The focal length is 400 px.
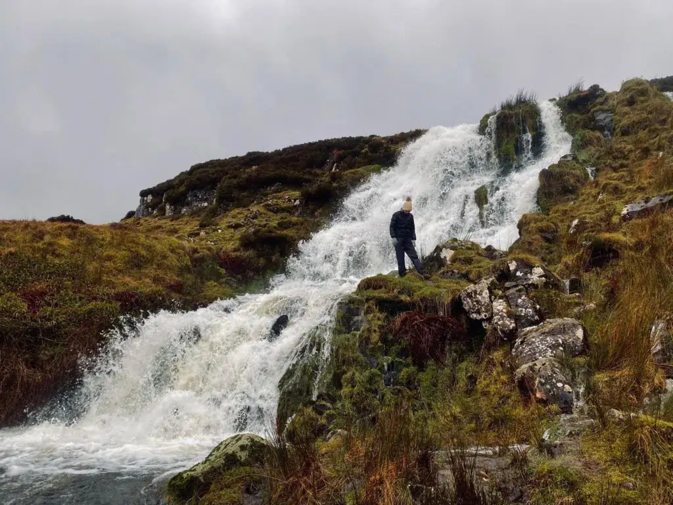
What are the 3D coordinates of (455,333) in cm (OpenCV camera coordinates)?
(187, 127, 635)

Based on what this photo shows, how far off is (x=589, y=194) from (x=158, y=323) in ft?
39.7

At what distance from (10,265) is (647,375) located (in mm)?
12218

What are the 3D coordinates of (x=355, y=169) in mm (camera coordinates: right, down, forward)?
(1062, -4519, 22141)

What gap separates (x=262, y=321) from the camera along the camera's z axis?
9328mm

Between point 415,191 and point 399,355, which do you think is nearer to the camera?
point 399,355

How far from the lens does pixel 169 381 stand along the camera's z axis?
846 centimetres

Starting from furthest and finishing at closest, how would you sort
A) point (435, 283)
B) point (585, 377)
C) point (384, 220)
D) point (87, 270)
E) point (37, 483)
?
point (384, 220), point (87, 270), point (435, 283), point (37, 483), point (585, 377)

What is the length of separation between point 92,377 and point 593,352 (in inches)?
354

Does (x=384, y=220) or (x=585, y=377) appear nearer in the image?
(x=585, y=377)

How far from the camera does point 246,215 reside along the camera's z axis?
1833 centimetres

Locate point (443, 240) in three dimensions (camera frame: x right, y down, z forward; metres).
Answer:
(3.76, -0.40, 14.23)

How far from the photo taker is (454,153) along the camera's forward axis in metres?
19.2

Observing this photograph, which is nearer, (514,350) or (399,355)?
(514,350)

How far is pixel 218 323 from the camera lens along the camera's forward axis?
9.60 metres

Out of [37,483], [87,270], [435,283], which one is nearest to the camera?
[37,483]

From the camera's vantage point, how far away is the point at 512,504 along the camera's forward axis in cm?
263

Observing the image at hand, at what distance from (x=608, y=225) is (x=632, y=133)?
30.2 ft

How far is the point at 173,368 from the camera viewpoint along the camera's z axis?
341 inches

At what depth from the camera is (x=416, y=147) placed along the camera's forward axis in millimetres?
22312

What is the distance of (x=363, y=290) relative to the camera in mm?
8469

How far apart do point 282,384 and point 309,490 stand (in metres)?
4.46

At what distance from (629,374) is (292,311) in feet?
22.7
